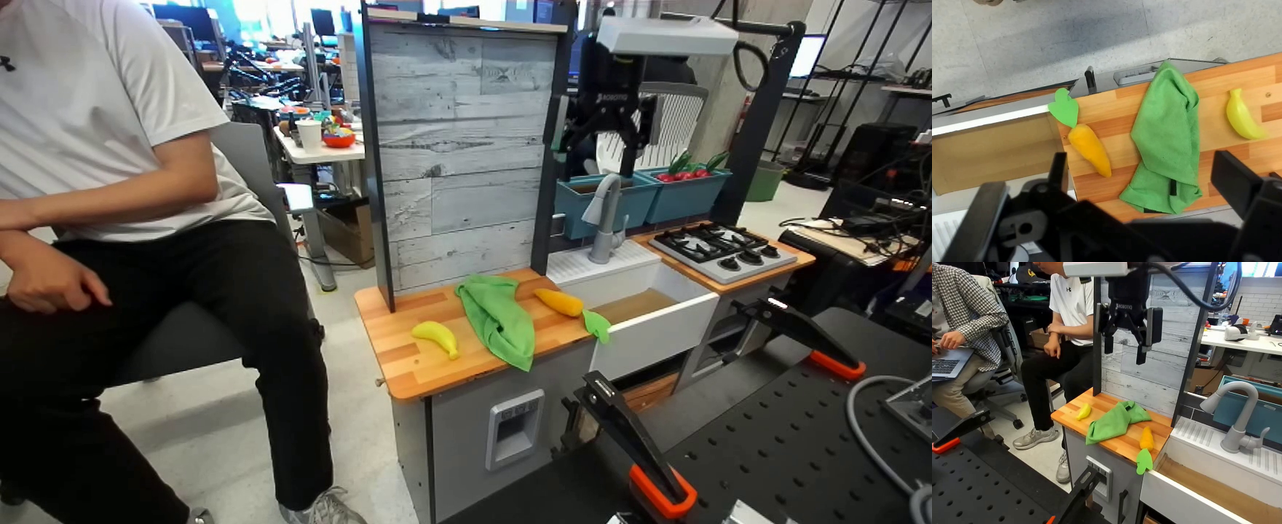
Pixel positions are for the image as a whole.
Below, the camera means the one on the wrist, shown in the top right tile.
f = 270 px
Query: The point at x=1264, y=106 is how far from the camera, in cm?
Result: 44.8 centimetres.
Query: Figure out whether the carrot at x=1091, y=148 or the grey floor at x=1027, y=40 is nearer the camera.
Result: The carrot.
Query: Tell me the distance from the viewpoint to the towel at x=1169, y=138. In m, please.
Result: 0.448 metres.
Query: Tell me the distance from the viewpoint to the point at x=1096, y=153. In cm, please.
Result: 44.5 centimetres.
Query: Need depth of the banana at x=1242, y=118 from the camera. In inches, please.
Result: 17.0 inches.
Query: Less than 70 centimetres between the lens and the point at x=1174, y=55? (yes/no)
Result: No.
